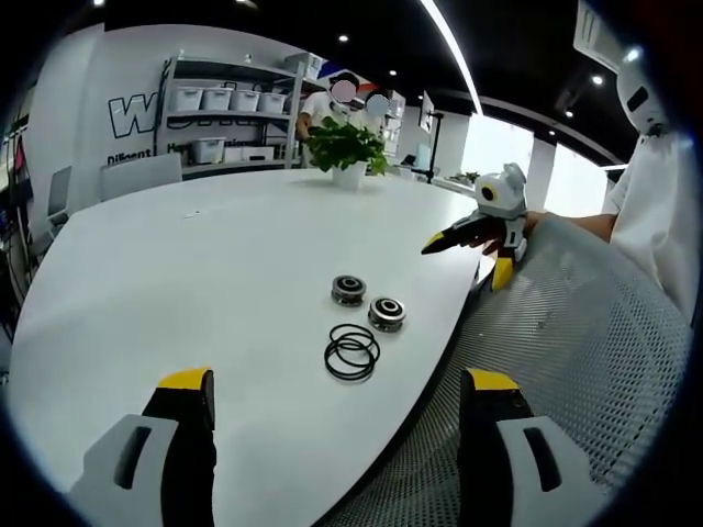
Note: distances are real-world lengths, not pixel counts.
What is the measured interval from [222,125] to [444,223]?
2707mm

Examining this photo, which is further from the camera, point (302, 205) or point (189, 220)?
point (302, 205)

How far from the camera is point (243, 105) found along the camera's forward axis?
1.702 meters

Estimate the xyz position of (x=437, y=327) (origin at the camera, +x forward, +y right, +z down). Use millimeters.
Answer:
(260, 109, 71)

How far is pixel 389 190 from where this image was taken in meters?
1.084

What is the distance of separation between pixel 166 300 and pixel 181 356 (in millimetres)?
97

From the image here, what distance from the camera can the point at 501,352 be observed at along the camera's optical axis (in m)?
0.184

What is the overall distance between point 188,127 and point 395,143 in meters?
3.947

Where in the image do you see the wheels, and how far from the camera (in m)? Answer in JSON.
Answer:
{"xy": [349, 290], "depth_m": 0.273}

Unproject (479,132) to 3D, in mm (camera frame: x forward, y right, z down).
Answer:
(4060, 3047, -3145)

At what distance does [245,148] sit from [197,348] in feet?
8.695

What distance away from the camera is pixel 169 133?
1.619 metres

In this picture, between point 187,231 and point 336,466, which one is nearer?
point 336,466

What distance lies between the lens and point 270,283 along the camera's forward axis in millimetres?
291

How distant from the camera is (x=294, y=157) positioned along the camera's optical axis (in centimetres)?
261.7

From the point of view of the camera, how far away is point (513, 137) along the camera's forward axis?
11.996 ft

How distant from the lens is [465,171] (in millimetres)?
4550
